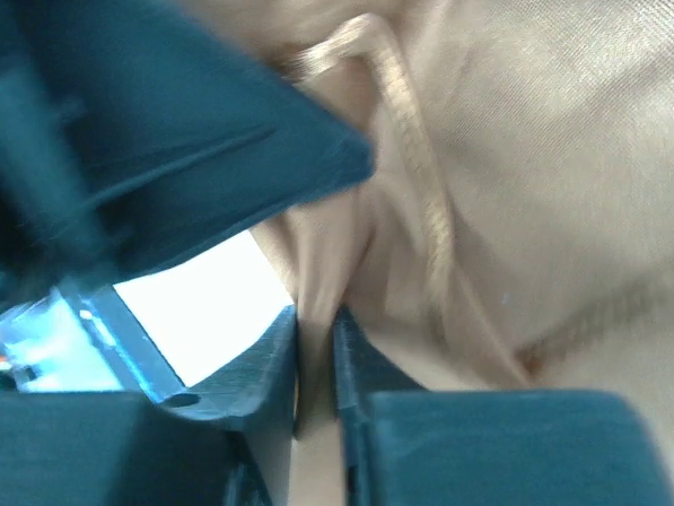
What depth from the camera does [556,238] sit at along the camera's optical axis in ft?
0.371

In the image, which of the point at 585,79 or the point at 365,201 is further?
the point at 365,201

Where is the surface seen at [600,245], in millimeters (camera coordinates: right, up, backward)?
(63, 2, -106)

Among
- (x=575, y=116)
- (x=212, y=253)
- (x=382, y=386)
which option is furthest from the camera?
(x=212, y=253)

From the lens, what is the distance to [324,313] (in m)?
0.142

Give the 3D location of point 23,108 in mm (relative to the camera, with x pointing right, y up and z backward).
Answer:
(-53, 25, -75)

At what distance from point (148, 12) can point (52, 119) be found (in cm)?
2.7

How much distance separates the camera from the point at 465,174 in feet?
0.405

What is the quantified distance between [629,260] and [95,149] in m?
0.123

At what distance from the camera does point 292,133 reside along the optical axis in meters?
0.115

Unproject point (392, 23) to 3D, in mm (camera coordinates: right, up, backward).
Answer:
(15, 62, -120)

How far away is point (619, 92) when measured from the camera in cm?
9.4

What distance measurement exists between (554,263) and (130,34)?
11.1 cm

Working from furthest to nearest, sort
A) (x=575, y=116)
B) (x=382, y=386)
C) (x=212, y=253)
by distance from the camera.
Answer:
(x=212, y=253) > (x=575, y=116) > (x=382, y=386)

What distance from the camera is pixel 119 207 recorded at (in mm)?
105

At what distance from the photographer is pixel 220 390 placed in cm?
8.0

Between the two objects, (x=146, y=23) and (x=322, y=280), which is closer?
(x=146, y=23)

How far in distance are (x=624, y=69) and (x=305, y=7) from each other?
79 millimetres

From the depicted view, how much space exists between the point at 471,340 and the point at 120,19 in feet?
0.386

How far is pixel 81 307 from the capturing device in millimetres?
452

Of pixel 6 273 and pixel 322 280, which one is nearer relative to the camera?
pixel 6 273

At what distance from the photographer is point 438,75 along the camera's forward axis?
4.70 inches

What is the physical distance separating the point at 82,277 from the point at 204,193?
0.034m
